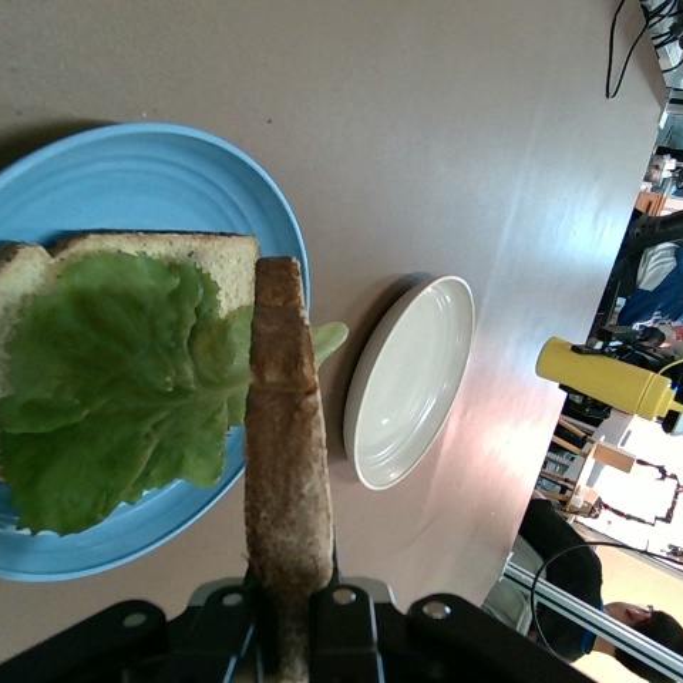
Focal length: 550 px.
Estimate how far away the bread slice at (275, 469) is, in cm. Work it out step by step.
Actual span ≈ 1.8 cm
Edge pixels: (246, 469), (326, 469)
Apparent span = 326 − 246 = 80 px
Depth = focal length × actual span / apparent span = 550 × 1.8 / 80 = 12.4 cm
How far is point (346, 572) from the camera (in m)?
0.570
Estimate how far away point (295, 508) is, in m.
0.116
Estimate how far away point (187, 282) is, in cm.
22.0
